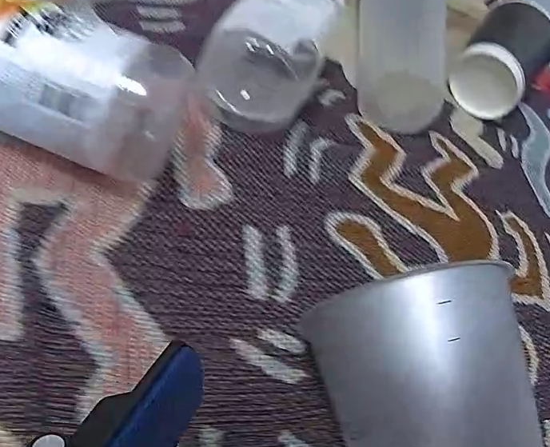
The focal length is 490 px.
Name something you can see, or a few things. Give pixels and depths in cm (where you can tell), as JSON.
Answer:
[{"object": "labelled clear cup", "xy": [53, 78]}, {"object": "dark paper cup", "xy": [505, 54], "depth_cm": 34.3}]

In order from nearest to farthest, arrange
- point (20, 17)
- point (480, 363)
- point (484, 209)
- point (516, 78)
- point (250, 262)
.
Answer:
point (480, 363)
point (20, 17)
point (250, 262)
point (484, 209)
point (516, 78)

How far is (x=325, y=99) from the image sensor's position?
324 millimetres

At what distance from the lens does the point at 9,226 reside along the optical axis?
19.6 centimetres

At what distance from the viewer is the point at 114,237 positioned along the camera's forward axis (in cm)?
21.3

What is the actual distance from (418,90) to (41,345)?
25.8 cm

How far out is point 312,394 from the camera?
0.20m

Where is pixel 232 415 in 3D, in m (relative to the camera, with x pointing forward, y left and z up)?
(0.185, 0.020, -0.075)

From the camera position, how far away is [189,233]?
228 mm

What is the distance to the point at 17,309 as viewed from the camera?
17.9cm

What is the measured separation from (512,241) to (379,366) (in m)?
0.20

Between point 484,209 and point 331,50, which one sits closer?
point 484,209

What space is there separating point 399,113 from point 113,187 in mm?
190

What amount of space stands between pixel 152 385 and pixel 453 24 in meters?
0.45

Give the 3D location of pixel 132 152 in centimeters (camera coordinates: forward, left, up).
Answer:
(21.0, 6.4, 3.0)

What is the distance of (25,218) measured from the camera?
201 millimetres

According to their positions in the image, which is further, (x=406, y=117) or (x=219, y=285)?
(x=406, y=117)

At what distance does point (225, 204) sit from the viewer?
0.803 feet
